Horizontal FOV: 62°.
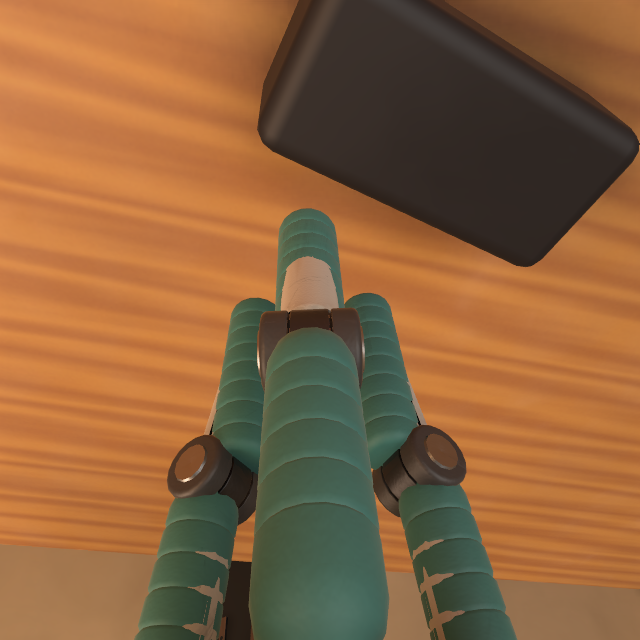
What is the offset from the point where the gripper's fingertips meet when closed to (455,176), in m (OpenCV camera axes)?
(0.048, -0.047, 0.045)

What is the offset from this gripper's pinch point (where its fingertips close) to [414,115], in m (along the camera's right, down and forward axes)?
(0.031, -0.062, 0.032)

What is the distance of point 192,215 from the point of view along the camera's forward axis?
0.788ft

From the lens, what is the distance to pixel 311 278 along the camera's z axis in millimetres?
100

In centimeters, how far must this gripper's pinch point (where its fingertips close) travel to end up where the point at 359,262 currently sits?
13.2

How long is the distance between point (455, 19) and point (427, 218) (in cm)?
6.2

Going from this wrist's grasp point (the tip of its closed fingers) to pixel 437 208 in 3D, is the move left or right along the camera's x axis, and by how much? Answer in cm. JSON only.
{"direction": "right", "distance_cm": 4.3}

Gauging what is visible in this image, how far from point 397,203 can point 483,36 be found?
56 mm

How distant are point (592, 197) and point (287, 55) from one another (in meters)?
0.114

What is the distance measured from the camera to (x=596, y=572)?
19.82 inches

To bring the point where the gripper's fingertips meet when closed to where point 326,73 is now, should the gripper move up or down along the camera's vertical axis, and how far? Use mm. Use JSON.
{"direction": "up", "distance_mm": 71}

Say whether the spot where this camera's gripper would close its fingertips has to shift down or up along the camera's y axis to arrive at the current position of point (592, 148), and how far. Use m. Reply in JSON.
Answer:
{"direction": "up", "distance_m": 0.055}

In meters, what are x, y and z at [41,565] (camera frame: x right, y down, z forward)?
(-0.857, 0.755, 1.641)

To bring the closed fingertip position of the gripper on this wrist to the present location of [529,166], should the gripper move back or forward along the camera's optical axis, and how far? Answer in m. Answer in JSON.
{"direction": "forward", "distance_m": 0.044}

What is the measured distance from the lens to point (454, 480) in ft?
0.342

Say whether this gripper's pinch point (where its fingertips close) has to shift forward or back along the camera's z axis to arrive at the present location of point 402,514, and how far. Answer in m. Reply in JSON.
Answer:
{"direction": "back", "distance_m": 0.027}

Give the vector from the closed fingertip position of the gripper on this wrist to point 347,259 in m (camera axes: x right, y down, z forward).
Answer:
(0.016, -0.028, 0.126)

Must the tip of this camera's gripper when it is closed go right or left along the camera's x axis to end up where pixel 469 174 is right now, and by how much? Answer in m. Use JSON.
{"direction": "right", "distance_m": 0.052}

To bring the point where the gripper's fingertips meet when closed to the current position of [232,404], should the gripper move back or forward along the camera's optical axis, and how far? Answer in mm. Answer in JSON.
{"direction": "back", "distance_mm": 18}

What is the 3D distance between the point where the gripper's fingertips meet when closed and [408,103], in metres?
0.077
